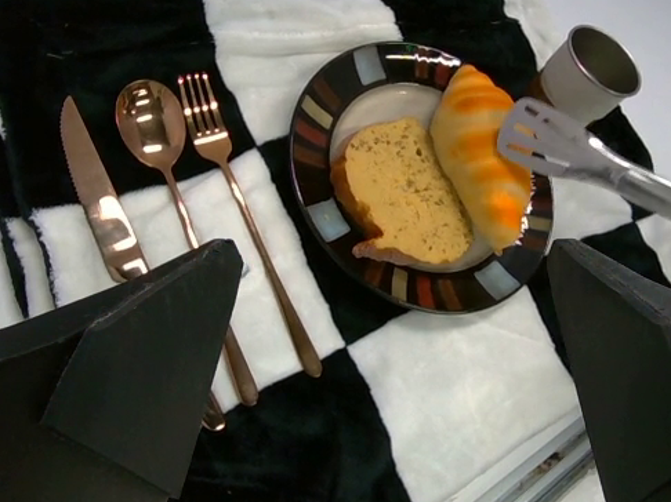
Q: Where's the golden-orange croissant at pixel (475, 149) relative to the claw, left or right?
A: right
Q: Locate the striped-rim plate with one point.
A: (436, 293)
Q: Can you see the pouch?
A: no
Q: How far are the pincers' tips from the flat tan bun slice, in mm?
A: 225 millimetres
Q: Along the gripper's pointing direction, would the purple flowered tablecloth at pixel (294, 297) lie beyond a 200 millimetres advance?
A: no purple flowered tablecloth visible
